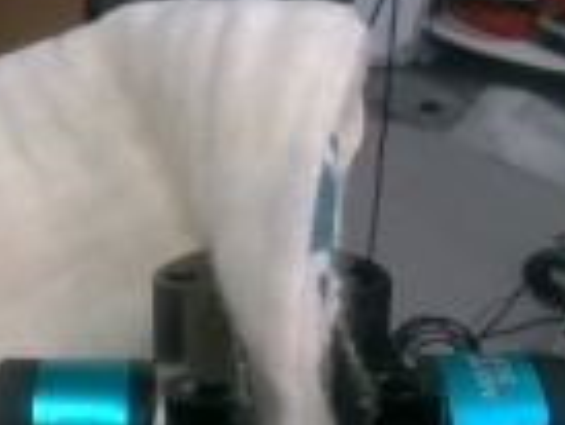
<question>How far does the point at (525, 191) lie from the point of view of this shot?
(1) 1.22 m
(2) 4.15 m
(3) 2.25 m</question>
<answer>3</answer>
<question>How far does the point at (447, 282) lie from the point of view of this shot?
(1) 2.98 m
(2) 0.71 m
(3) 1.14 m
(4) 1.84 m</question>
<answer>4</answer>
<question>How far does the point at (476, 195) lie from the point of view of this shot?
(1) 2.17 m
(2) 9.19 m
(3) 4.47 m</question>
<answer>1</answer>
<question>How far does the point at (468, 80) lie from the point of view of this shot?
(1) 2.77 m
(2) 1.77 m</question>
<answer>1</answer>
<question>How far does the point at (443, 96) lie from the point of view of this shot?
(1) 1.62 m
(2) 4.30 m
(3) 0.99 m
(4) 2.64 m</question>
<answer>4</answer>
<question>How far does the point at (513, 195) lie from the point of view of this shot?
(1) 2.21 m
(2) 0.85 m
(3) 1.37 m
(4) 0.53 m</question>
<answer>1</answer>
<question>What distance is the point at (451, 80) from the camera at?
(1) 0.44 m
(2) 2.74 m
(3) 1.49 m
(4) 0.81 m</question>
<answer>2</answer>
